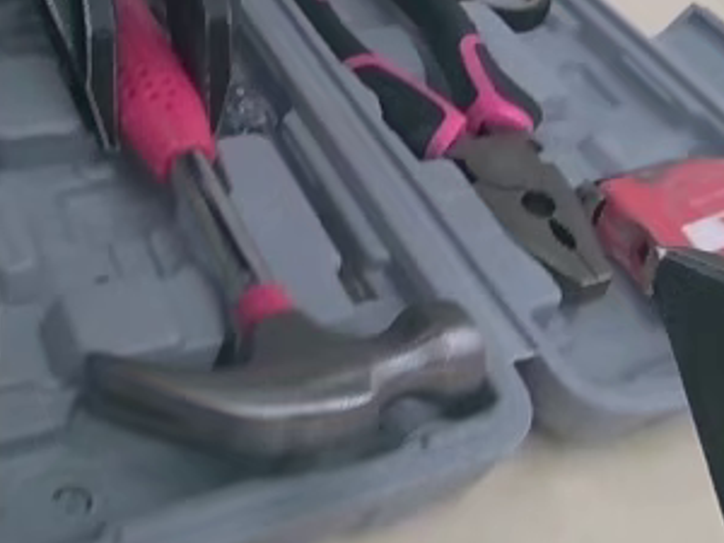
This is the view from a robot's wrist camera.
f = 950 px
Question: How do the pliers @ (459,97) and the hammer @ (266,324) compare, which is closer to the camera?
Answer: The hammer.

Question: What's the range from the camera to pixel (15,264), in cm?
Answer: 19.5 cm.

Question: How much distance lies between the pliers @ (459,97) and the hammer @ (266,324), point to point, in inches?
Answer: 4.2 in.

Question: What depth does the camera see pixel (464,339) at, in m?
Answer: 0.192 m.

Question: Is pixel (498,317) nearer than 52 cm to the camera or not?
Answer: Yes.

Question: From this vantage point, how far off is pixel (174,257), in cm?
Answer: 21.3 cm.

